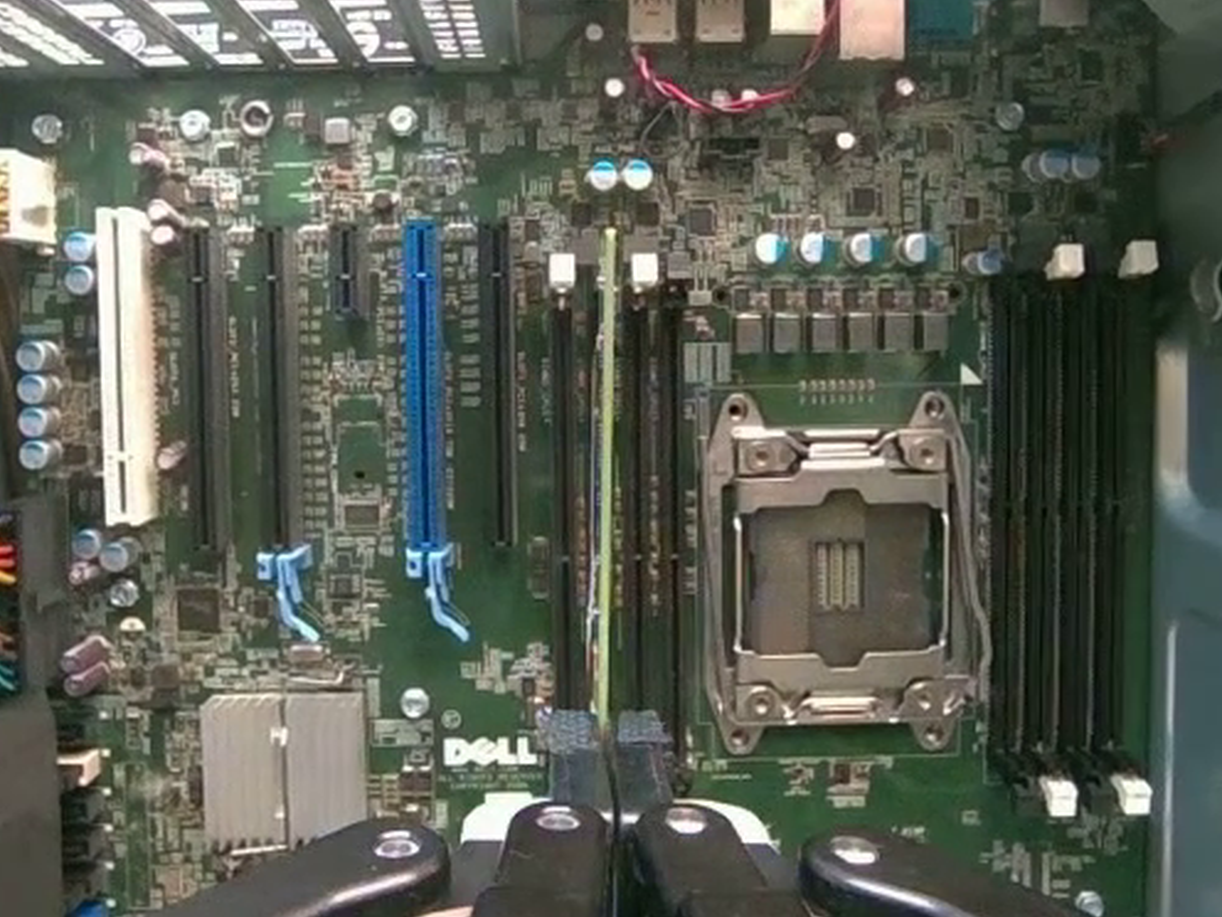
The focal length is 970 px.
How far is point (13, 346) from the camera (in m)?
0.272
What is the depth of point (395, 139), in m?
0.272
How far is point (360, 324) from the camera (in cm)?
27.3
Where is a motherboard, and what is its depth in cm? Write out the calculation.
Position in the image: (469, 407)
Edge pixels: (25, 456), (1149, 456)
Span in pixels = 1149 - 25 = 1124 px
Actual span ≈ 31.6 cm
Depth = focal length * actual span / span in pixels = 970 * 31.6 / 1124 = 27.3 cm
